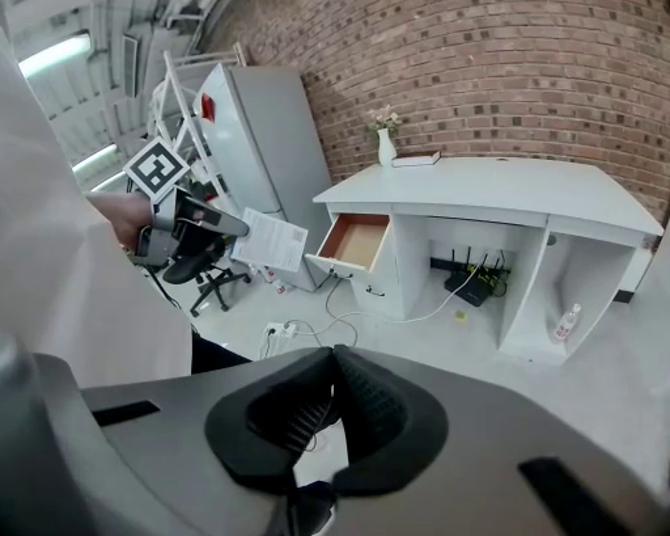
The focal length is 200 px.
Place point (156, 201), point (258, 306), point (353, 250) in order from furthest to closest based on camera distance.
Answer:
point (258, 306) → point (353, 250) → point (156, 201)

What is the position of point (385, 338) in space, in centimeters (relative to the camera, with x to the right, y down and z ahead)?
(29.3, 41.5, 112.3)

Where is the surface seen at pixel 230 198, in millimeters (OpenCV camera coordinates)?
(-849, -553, 1418)

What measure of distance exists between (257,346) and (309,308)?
46.8cm

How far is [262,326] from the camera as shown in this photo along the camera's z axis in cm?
144.6

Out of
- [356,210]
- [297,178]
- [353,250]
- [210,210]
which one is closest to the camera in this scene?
[210,210]

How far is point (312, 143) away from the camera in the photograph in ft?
4.039

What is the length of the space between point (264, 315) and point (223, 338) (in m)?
0.398

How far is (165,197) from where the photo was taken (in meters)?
0.188

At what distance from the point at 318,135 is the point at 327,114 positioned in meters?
0.191

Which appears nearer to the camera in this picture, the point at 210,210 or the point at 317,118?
the point at 210,210

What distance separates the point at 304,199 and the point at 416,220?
75.4cm

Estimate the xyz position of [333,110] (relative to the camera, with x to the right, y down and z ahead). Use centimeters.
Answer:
(-0.3, -109.5, 112.8)

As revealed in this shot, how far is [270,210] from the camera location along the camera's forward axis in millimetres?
1193

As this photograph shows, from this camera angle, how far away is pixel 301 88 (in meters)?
1.029

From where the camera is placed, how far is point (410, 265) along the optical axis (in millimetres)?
1034

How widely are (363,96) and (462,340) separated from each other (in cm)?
154.8

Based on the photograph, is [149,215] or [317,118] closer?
[149,215]

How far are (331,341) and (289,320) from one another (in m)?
0.393

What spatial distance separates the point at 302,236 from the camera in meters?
0.379

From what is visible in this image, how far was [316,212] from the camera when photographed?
4.631 feet

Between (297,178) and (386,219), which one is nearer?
(386,219)

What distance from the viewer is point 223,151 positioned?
42.04 inches
